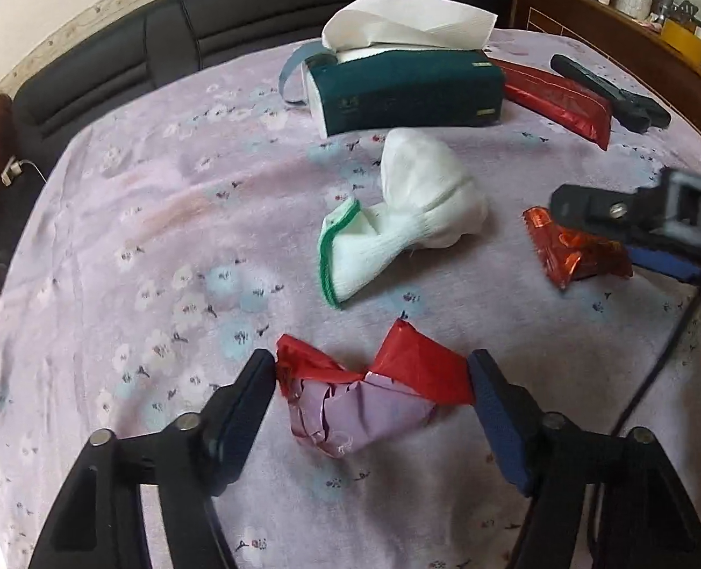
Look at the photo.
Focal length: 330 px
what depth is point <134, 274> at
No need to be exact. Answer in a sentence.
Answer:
The camera depth at point <134, 274> is 191 millimeters.
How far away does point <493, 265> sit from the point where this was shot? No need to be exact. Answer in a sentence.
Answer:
From where the picture was taken, point <493, 265> is about 170 millimeters away.
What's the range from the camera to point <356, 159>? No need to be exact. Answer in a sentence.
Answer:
Along the camera's viewing axis, point <356, 159> is 198 millimeters out.
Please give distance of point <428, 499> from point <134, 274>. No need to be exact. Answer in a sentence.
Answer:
The vector from point <428, 499> to point <134, 274> has a length of 218 millimeters.
